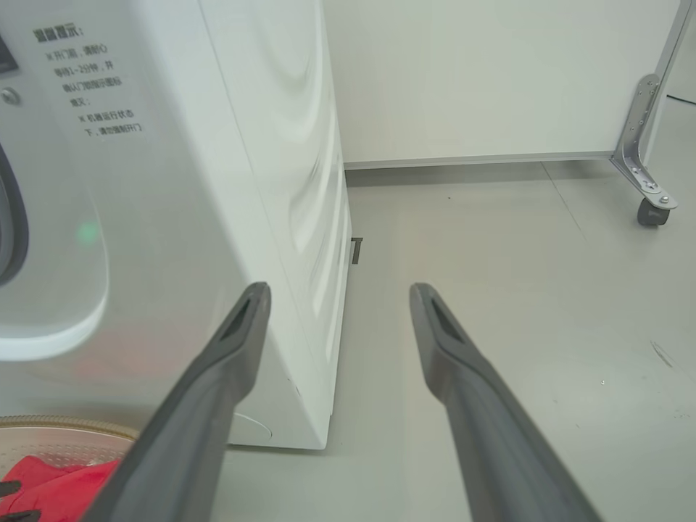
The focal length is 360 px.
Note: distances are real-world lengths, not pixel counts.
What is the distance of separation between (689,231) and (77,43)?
0.989 meters

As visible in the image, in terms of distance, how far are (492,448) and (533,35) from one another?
84.4 centimetres

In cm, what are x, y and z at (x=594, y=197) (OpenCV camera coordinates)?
(55.5, -14.3, 84.8)

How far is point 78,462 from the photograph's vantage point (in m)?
0.404

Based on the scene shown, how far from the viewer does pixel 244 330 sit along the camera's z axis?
0.289 feet

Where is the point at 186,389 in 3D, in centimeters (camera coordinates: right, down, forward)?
(-3.4, 2.7, 7.1)

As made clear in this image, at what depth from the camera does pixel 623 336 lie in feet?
1.879

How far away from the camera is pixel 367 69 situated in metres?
0.761

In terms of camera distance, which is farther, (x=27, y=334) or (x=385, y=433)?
(x=385, y=433)

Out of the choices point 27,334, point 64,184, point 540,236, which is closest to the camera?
point 64,184

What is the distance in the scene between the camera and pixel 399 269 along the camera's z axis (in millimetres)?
735

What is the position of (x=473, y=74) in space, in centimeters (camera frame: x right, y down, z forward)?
(24.8, -37.3, 75.3)

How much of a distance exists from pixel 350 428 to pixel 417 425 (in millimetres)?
93

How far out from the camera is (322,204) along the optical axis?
0.491m

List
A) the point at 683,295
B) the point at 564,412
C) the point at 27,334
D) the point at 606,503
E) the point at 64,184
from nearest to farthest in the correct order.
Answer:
the point at 64,184 < the point at 27,334 < the point at 606,503 < the point at 564,412 < the point at 683,295

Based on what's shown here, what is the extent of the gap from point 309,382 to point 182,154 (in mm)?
275

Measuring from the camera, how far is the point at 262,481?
0.439 m

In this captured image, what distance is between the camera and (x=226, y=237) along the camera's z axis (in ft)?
0.696

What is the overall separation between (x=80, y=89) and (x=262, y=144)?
12.7cm

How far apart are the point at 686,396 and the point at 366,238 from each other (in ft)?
1.948

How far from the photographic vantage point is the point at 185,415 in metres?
0.065

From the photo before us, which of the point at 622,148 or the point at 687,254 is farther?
the point at 622,148

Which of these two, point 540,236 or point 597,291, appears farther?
point 540,236
